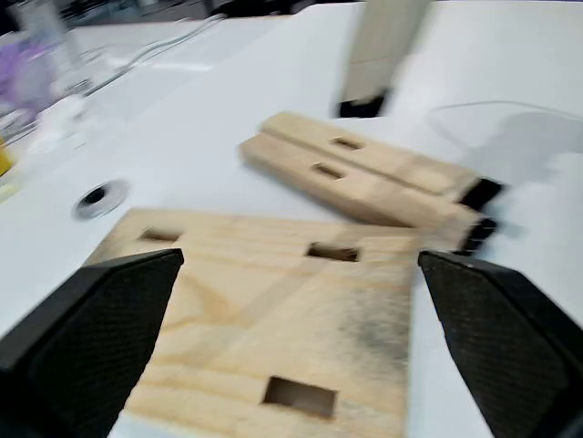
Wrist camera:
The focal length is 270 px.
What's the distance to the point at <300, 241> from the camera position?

0.193 meters.

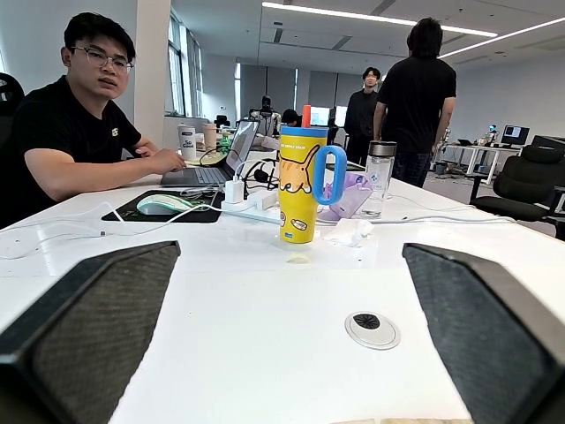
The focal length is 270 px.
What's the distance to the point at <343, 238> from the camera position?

0.536 meters.

